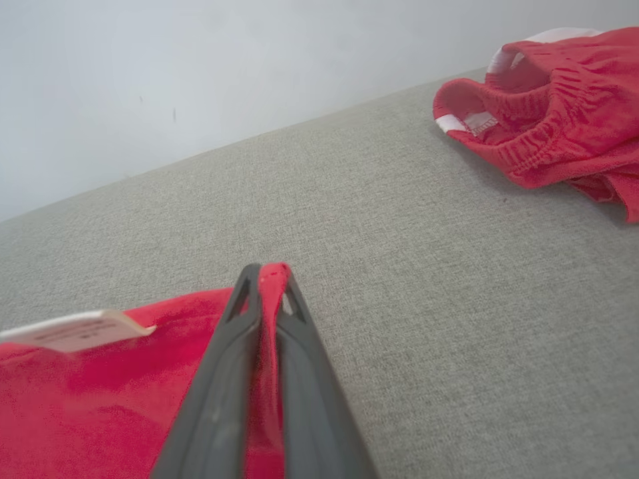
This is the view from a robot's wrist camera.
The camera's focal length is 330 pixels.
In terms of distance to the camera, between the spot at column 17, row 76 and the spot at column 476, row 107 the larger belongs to the spot at column 17, row 76.
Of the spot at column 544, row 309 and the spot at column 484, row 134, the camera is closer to the spot at column 544, row 309.
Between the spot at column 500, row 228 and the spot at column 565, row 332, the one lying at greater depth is the spot at column 500, row 228.
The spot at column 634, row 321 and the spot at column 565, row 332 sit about 1.0 inches from each other.
